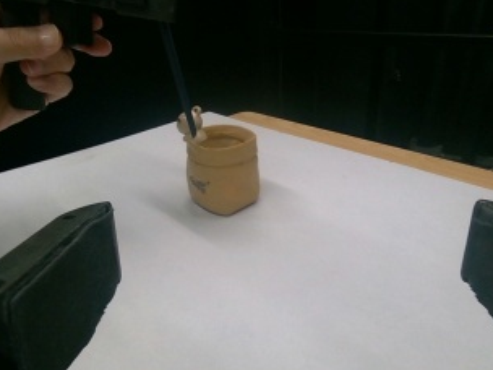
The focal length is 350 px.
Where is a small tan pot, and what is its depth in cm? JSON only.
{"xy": [222, 169], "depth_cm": 35.1}
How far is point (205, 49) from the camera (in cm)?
123.9
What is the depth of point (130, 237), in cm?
34.8
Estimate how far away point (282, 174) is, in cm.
46.0
